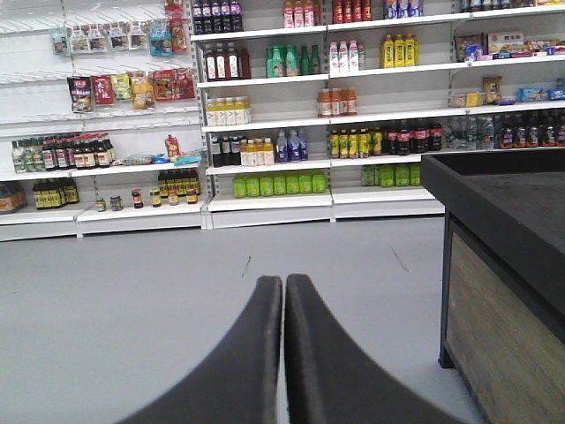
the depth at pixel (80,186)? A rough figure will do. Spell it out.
three hundred forty-one centimetres
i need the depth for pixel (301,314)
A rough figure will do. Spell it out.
nine centimetres
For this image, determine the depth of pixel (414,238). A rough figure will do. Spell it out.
two hundred sixty-five centimetres
